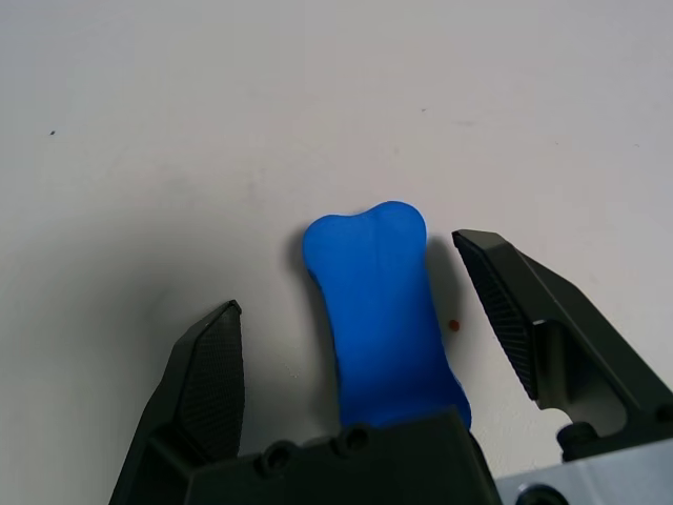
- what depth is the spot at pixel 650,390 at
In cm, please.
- 6.3 centimetres.
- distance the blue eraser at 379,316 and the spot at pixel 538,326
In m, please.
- 0.056 metres.
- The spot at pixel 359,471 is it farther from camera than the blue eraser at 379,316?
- No.
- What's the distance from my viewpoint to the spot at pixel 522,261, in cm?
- 9.6 centimetres.
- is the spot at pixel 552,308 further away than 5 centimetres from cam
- Yes.
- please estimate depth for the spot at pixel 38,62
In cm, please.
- 17.1 centimetres.
